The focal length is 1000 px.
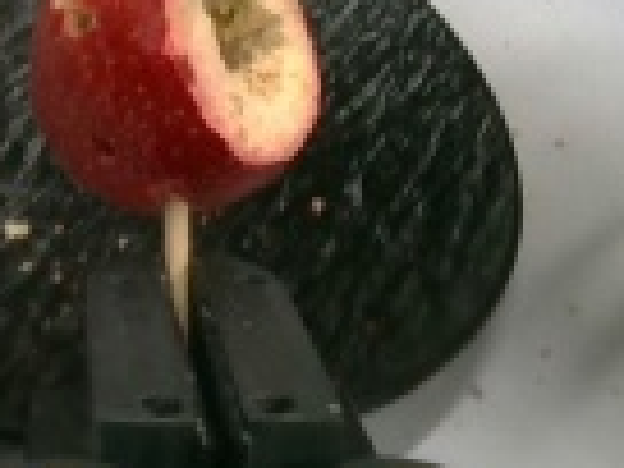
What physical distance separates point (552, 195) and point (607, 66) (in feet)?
0.262

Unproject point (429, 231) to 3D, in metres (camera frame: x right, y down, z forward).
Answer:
(0.022, 0.000, 0.212)

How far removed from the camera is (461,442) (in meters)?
0.199

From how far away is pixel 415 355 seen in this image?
17.9 cm

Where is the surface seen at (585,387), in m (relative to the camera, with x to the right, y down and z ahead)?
(0.055, 0.032, 0.225)

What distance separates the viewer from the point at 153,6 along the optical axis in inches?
3.09

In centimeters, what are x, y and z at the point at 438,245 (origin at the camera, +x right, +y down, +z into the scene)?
(2.3, 0.3, 20.8)

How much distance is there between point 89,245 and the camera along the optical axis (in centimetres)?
18.2

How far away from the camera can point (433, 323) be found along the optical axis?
0.187 metres

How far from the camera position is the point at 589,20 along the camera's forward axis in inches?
14.00

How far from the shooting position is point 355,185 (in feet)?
0.725

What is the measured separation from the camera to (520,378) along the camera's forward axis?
0.219 meters

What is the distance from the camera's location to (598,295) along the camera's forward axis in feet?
0.820
